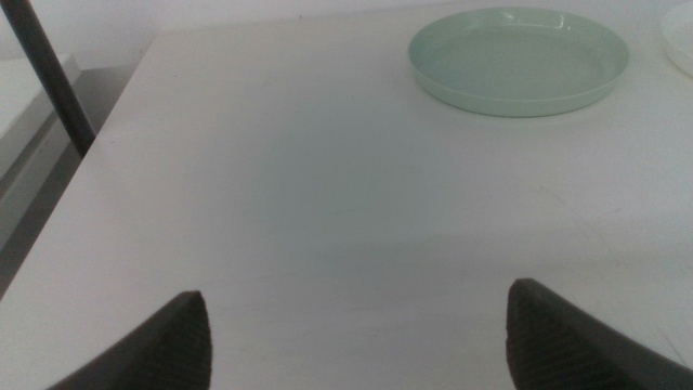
fingertip approach offset of the mint green bowl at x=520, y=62: 36.1 centimetres
pre-approach fingertip alignment for the mint green bowl: right: 15.6 centimetres, then up: 1.7 centimetres
